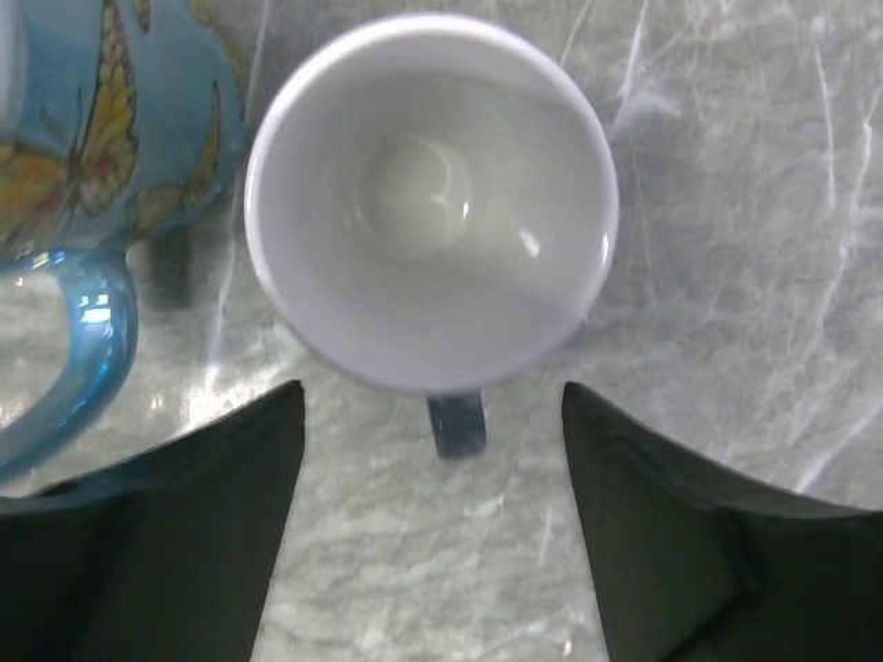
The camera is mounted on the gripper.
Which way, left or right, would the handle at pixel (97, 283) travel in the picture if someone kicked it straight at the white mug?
right
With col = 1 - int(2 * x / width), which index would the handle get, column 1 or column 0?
column 1
